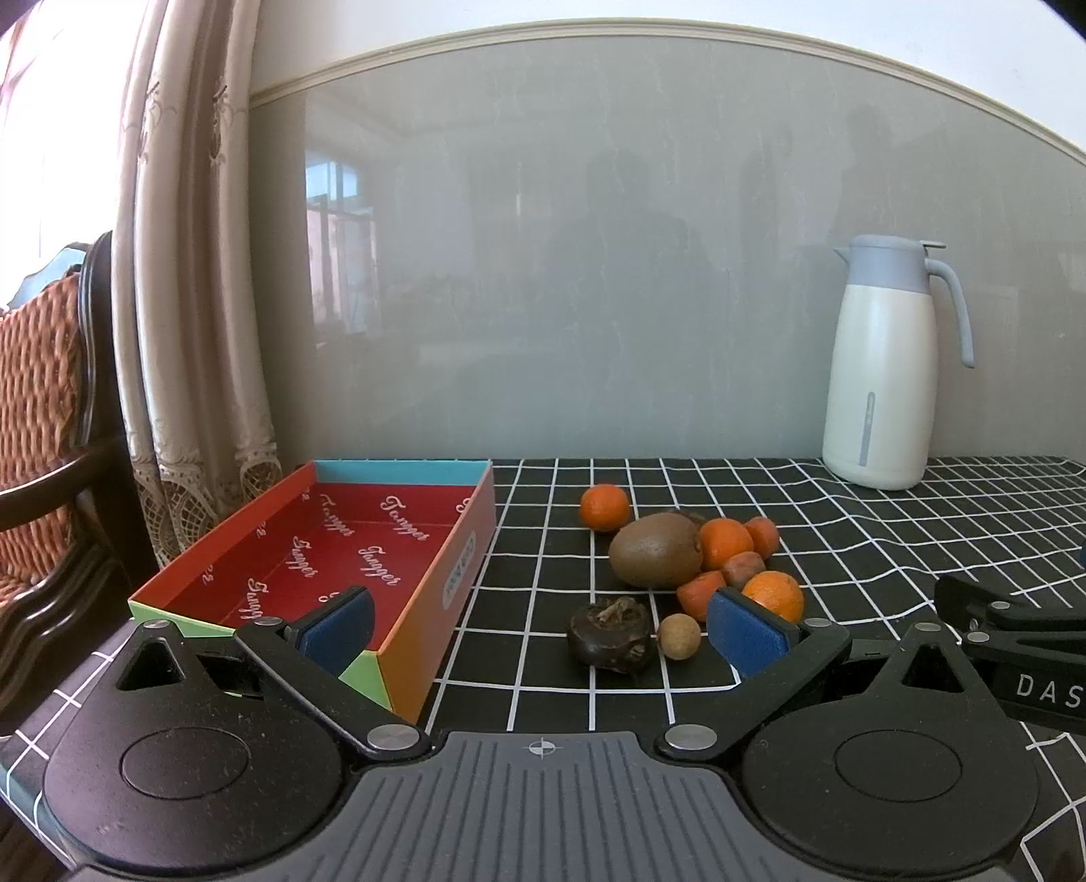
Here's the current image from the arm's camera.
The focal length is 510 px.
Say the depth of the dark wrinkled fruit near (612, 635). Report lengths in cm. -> About 24.8 centimeters.
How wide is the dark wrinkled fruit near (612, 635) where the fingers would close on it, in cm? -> About 4.5 centimeters.
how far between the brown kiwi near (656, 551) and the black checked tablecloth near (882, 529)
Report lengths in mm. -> About 238 millimeters.
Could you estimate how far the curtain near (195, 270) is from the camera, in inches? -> About 19.5 inches.
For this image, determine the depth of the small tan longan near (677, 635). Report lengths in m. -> About 0.252 meters.
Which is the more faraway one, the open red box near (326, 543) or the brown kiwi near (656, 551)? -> The open red box.
